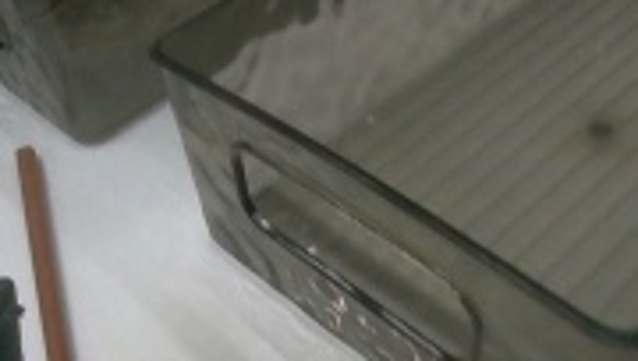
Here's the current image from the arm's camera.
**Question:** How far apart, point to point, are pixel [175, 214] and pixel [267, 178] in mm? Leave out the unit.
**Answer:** 76

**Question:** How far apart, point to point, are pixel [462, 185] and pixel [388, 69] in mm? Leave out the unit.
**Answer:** 59

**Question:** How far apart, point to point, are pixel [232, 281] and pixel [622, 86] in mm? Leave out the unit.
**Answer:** 169

